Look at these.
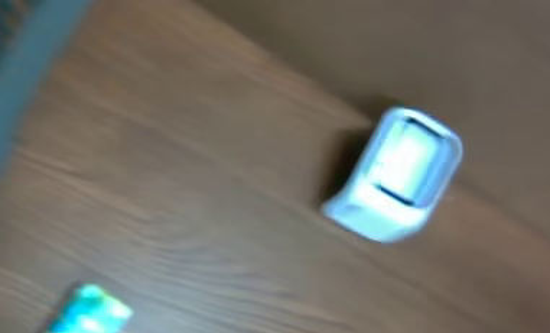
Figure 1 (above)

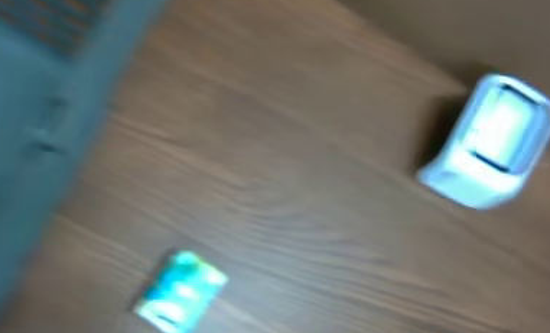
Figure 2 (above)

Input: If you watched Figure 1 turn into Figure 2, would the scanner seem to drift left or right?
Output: right
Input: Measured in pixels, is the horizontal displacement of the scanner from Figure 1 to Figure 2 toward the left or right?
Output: right
